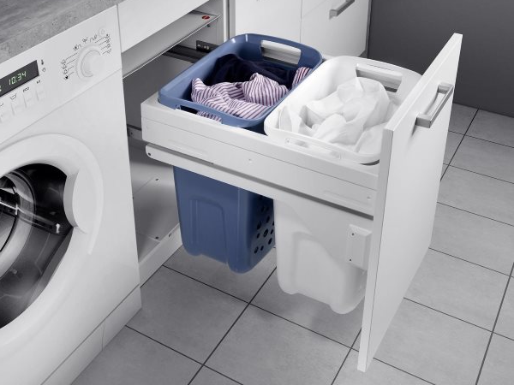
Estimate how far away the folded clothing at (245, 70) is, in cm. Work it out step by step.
Endpoints: (200, 79), (292, 82)
Physical span ≈ 23.5 cm
Span in pixels = √((292 - 200)² + (82 - 79)²) = 92 px
Focal length ≈ 710 px
Depth = focal length × physical span / span in pixels = 710 × 23.5 / 92 = 181.4 cm
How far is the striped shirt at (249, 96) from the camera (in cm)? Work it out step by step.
Endpoints: (191, 84), (308, 72)
Physical span ≈ 28.4 cm
Span in pixels = √((308 - 191)² + (84 - 72)²) = 118 px
Depth = focal length × physical span / span in pixels = 710 × 28.4 / 118 = 170.9 cm
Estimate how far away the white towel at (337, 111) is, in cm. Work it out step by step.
Endpoints: (279, 111), (380, 143)
Physical span ≈ 24.0 cm
Span in pixels = √((380 - 279)² + (143 - 111)²) = 106 px
Depth = focal length × physical span / span in pixels = 710 × 24.0 / 106 = 160.8 cm
